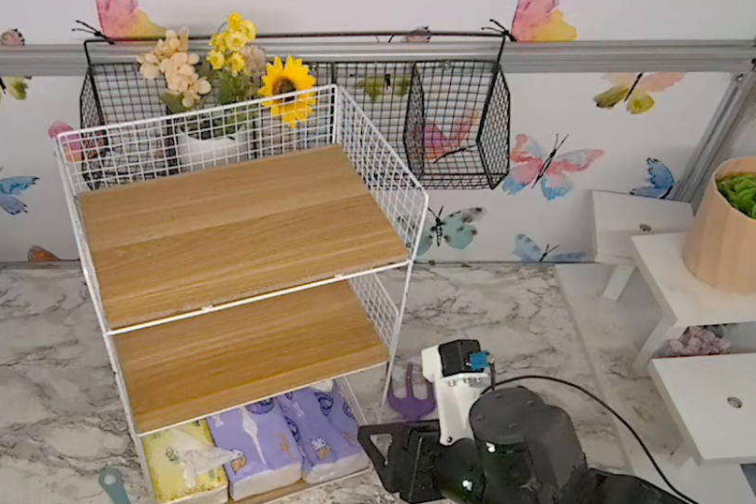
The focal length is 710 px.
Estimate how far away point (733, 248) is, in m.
0.822
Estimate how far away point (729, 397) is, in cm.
86.7
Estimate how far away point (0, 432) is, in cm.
102.2
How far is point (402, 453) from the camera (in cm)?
62.9
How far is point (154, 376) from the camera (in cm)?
78.8
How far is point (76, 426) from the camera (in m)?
1.032
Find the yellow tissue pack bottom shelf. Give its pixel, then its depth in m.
(186, 462), 0.909 m
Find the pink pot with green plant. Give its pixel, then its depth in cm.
(754, 223), 79.0 cm
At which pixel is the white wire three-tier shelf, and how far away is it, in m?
(254, 254), 0.669 m
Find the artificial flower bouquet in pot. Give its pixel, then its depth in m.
(215, 86), 0.865 m
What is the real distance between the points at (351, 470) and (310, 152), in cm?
42.2
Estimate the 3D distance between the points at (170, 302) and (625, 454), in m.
0.710
